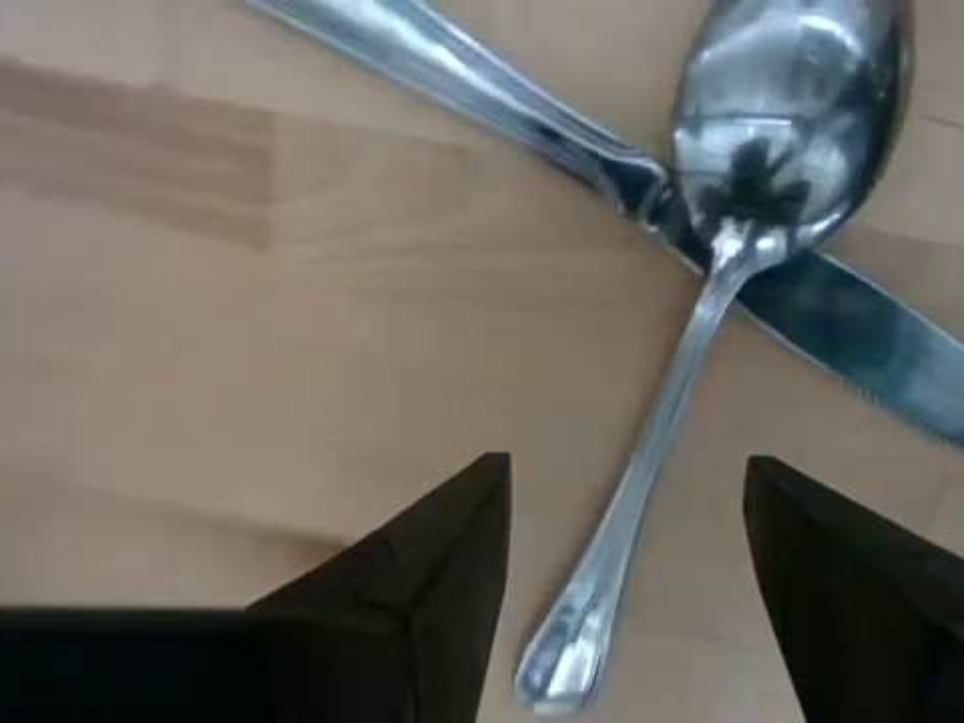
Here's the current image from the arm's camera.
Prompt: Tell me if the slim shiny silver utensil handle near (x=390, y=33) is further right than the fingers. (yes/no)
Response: no

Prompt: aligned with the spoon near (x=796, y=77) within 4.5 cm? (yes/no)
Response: no

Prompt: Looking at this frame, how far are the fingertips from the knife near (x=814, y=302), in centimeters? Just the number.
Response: 5

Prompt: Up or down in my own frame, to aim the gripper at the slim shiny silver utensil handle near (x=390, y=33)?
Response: up

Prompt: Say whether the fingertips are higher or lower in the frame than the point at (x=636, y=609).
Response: higher

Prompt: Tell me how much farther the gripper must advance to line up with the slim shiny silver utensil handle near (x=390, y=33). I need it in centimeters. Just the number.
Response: 4

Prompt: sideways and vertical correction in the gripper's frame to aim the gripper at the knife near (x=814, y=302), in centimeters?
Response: right: 4 and up: 2

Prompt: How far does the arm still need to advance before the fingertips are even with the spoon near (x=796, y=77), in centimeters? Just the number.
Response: 2

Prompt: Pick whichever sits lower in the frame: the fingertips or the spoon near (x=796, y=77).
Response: the fingertips

